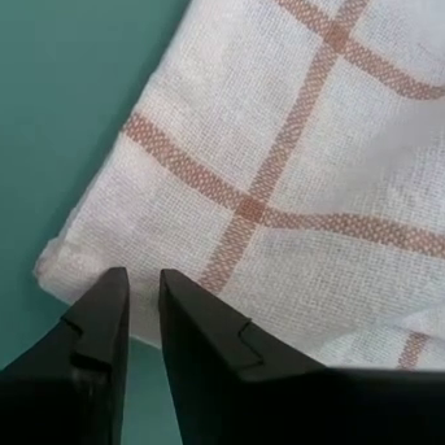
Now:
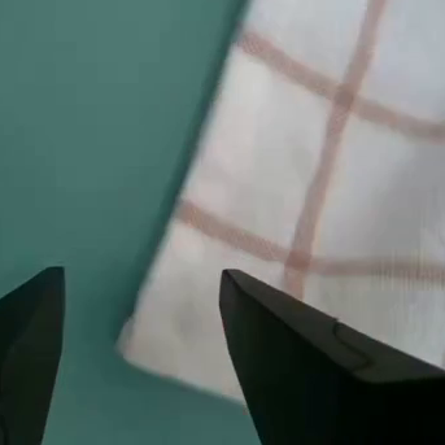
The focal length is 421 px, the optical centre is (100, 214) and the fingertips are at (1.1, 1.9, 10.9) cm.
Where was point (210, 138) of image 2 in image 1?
[178, 47]
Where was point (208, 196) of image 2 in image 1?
[164, 114]
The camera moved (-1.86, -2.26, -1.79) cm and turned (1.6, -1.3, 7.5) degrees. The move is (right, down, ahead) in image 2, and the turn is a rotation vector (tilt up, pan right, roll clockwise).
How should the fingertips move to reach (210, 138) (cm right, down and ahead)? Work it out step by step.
In image 1: (178, 47)
Lens distortion: small
Without the rotation = (178, 47) rotated by (-1.6, 1.3, -7.5) degrees = (165, 51)
Disparity in y = 51 - 138 = -87 px
Pixels from centre = 51 - 214 = -163 px
Depth = (focal length * move down - pixels from centre * move ahead) / disparity = (421 * (-2.26) - (-163) * (-1.79)) / (-87) = (-951.46 - 291.77) / (-87) = -1243.23 / (-87) = 14.3 cm
Right of the camera = (x - centre x) * depth / focal length = (210 - 100) * 14.3 / 421 = 3.7 cm
Down from the camera = (y - centre y) * depth / focal length = (138 - 214) * 14.3 / 421 = -2.6 cm
From the fingertips = (right, down, depth) - fingertips = (3.7, -2.6, 14.3) - (1.1, 1.9, 10.9) = (2.6, -4.5, 3.4) cm
Between the fingers? no
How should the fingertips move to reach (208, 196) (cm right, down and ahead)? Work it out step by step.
In image 1: (164, 114)
Lens distortion: small
Without the rotation = (164, 114) rotated by (-1.6, 1.3, -7.5) degrees = (161, 118)
Disparity in y = 118 - 196 = -78 px
Pixels from centre = 118 - 214 = -96 px
Depth = (focal length * move down - pixels from centre * move ahead) / disparity = (421 * (-2.26) - (-96) * (-1.79)) / (-78) = (-951.46 - 171.84) / (-78) = -1123.3 / (-78) = 14.4 cm
Right of the camera = (x - centre x) * depth / focal length = (208 - 100) * 14.4 / 421 = 3.7 cm
Down from the camera = (y - centre y) * depth / focal length = (196 - 214) * 14.4 / 421 = -0.6 cm
From the fingertips = (right, down, depth) - fingertips = (3.7, -0.6, 14.4) - (1.1, 1.9, 10.9) = (2.6, -2.5, 3.5) cm
Between the fingers? no
